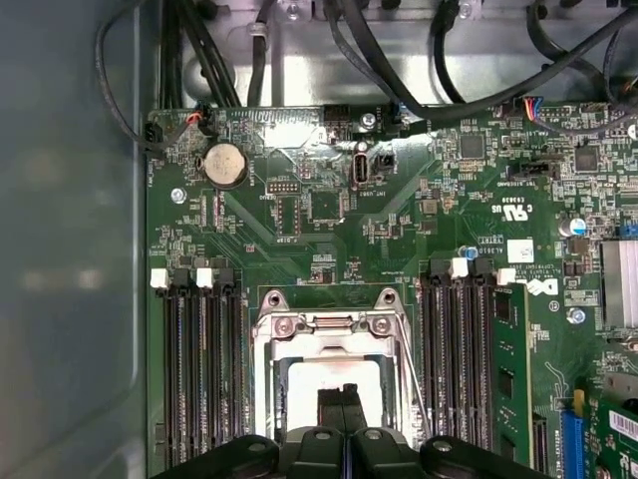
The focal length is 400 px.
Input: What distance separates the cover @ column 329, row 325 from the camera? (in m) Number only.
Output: 0.187
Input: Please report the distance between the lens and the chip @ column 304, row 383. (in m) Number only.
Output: 0.183
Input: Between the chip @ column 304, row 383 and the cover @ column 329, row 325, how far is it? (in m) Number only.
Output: 0.029
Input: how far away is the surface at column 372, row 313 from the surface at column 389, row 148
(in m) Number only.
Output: 0.082
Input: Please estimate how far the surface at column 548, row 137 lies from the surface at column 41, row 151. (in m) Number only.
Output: 0.219
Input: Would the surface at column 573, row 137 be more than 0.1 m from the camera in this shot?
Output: yep
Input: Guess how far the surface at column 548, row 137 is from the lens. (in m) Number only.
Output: 0.198
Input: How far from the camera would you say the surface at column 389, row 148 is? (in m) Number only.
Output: 0.197
